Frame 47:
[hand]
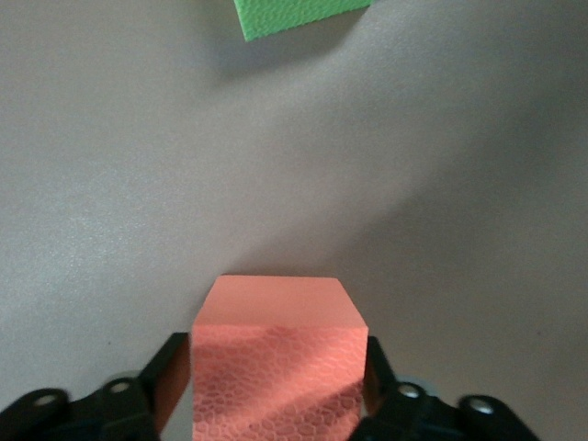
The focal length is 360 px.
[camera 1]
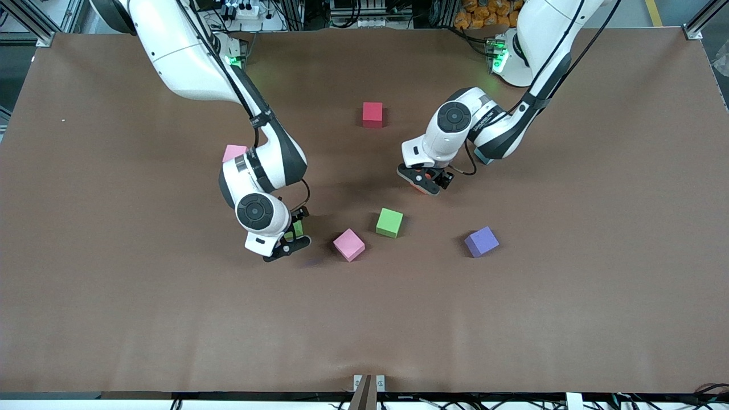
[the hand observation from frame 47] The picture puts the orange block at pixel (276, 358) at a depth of 11.7cm.
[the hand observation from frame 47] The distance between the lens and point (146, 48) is 15.8cm.
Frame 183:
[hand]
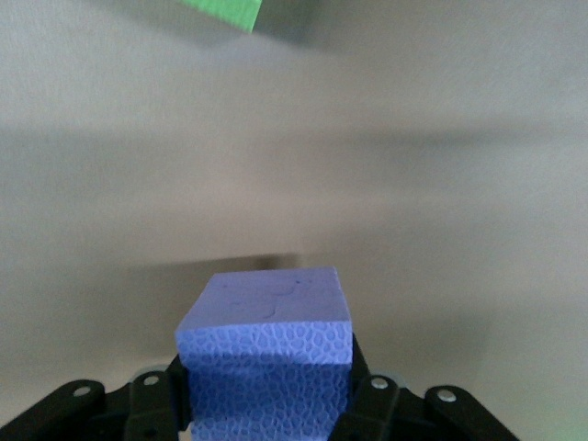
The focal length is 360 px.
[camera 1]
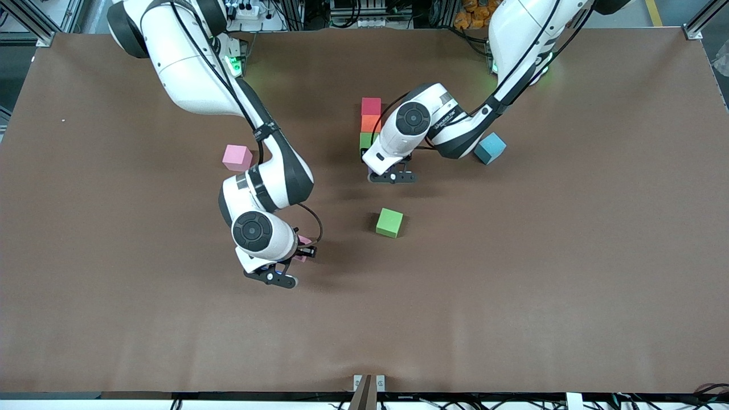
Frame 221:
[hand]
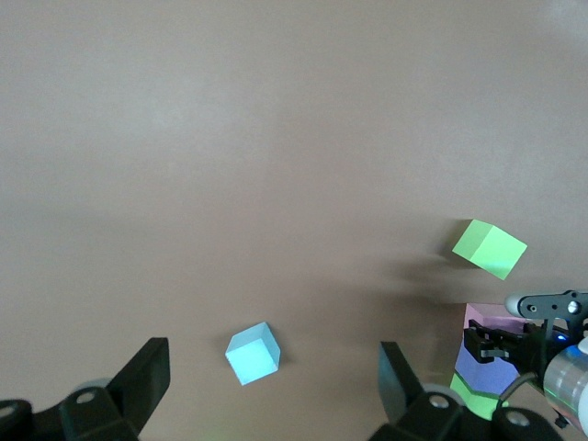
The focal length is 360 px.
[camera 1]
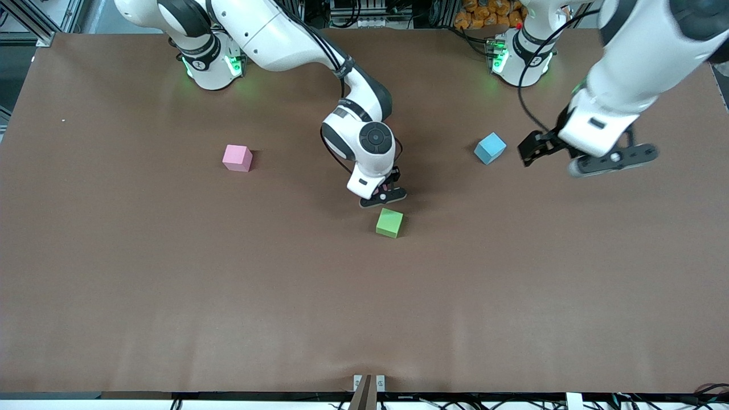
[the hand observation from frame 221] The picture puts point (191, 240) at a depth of 56.7cm.
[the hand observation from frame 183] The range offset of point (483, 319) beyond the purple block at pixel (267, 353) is 13.3cm.
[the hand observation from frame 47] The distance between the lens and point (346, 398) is 12.0cm.
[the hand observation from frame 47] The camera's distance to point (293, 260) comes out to 17.7cm.
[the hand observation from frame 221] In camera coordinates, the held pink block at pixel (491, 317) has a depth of 52.2cm.
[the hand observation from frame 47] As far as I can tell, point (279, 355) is 11.7cm from the camera.
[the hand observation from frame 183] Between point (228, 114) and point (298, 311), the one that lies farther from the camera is point (228, 114).
